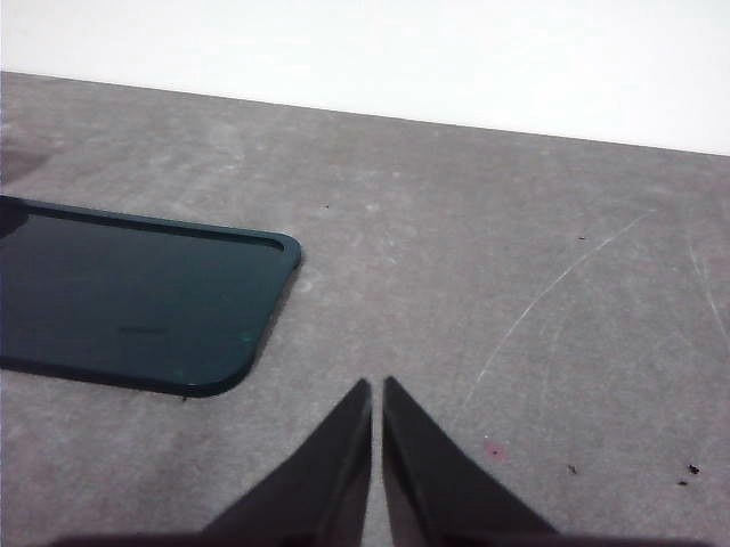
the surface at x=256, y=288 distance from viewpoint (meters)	0.342
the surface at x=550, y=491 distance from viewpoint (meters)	0.236
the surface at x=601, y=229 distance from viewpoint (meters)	0.461
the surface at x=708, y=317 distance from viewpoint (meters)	0.361
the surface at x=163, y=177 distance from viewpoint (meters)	0.476
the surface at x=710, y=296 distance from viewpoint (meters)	0.384
